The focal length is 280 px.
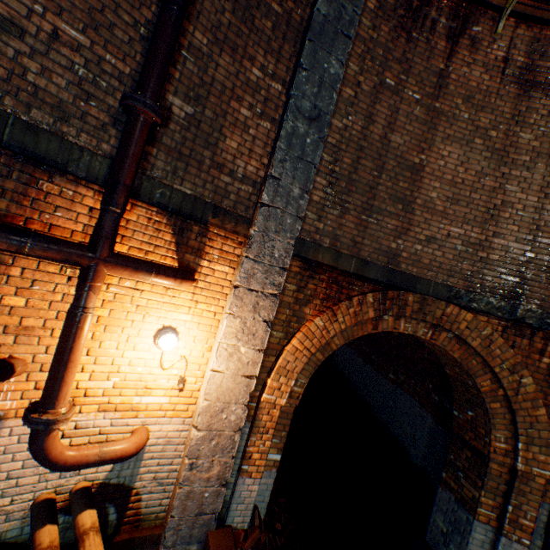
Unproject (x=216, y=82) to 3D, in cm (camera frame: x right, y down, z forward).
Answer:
(-71, -235, 337)

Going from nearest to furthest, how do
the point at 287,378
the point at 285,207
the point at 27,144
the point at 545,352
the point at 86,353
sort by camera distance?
the point at 27,144 < the point at 86,353 < the point at 285,207 < the point at 287,378 < the point at 545,352

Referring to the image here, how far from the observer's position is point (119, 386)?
3.21 metres

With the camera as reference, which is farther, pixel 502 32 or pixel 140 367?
pixel 502 32

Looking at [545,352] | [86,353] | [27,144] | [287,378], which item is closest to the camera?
[27,144]

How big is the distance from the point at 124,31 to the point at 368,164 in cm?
348

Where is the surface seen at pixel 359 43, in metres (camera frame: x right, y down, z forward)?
(1.30, -3.56, 4.23)

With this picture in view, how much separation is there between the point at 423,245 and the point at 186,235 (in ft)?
12.2

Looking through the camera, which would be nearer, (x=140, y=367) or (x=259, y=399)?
(x=140, y=367)

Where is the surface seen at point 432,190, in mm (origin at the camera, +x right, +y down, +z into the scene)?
(2623, -1408, 4574)

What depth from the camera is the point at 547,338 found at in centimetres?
434

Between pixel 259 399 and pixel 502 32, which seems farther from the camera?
pixel 502 32

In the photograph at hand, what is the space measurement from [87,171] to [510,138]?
6.22 meters

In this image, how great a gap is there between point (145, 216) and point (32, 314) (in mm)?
1442

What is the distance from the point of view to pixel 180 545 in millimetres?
3596

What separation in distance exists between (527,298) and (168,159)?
5709 mm

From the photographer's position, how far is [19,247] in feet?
7.27

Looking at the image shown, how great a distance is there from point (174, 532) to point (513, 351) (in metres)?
5.60

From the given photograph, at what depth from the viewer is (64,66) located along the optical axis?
8.17ft

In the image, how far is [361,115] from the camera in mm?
4309

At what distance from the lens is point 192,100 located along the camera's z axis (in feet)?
10.6

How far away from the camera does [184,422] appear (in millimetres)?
3662

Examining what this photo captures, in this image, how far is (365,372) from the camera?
11055mm
